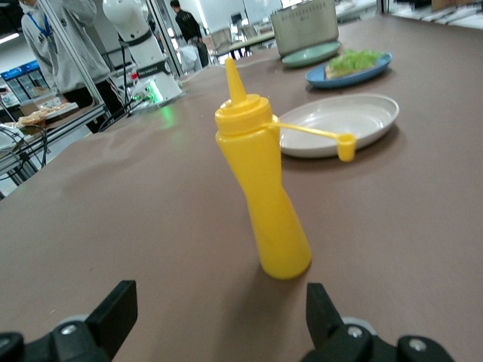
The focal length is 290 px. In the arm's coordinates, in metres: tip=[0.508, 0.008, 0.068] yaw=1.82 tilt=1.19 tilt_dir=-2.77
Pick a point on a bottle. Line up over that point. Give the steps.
Bottle: pixel (249, 143)
Where the gripper would land: (259, 357)
Error right in the picture ≈ 0.034 m, after correcting for the viewing angle (in raw pixels, the point is left of the landing spot)
Error up in the picture ≈ 0.060 m
Picture right, in the arm's axes = (cos(yaw), sin(yaw)) = (cos(1.82), sin(1.82)) = (-0.247, 0.969)
Picture up, in the arm's axes = (-sin(yaw), cos(yaw)) = (-0.969, -0.247)
Move = error right · picture right + error up · picture up = 0.034 · (-0.247, 0.969) + 0.060 · (-0.969, -0.247) = (-0.067, 0.018) m
Goal = tip + move = (0.508, 0.008) + (-0.067, 0.018) = (0.441, 0.026) m
Distance to move = √((-0.067)² + 0.018²) = 0.069 m
Lined up already (within 0.02 m)? 0.069 ≥ 0.02, so no
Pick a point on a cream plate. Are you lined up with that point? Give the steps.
Cream plate: pixel (363, 115)
Where the gripper would land: (259, 357)
Error right in the picture ≈ 0.199 m
Error up in the picture ≈ 0.348 m
Picture right, in the arm's axes = (cos(yaw), sin(yaw)) = (cos(1.82), sin(1.82)) = (-0.247, 0.969)
Picture up, in the arm's axes = (-sin(yaw), cos(yaw)) = (-0.969, -0.247)
Move = error right · picture right + error up · picture up = 0.199 · (-0.247, 0.969) + 0.348 · (-0.969, -0.247) = (-0.386, 0.107) m
Goal = tip + move = (0.508, 0.008) + (-0.386, 0.107) = (0.122, 0.115) m
Distance to move = √((-0.386)² + 0.107²) = 0.401 m
Lined up (within 0.02 m)? 0.401 ≥ 0.02, so no
